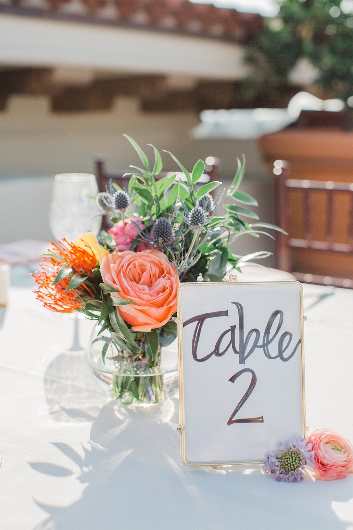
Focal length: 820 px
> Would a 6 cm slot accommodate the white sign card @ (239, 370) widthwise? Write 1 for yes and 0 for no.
0
